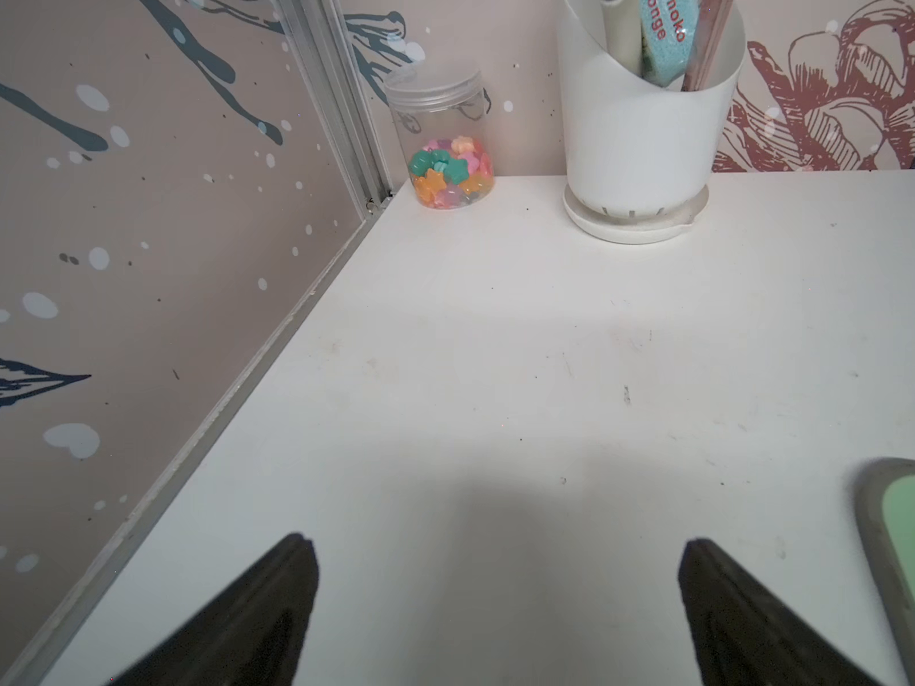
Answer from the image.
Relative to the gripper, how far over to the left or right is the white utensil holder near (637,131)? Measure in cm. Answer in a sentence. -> Centering the tool tip on the white utensil holder near (637,131) calls for a sideways translation of 8.6 cm to the right.
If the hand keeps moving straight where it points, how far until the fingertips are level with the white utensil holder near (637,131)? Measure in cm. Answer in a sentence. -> The remaining forward travel before the fingers are even with the white utensil holder near (637,131) is 21.5 cm.
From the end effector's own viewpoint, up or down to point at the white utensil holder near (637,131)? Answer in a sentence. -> In the camera picture, the jaws need to travel toward the white utensil holder near (637,131) by going up.
